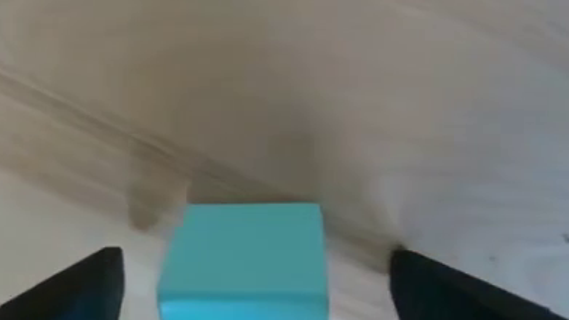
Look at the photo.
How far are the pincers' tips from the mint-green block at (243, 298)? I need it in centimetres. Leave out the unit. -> 2.9
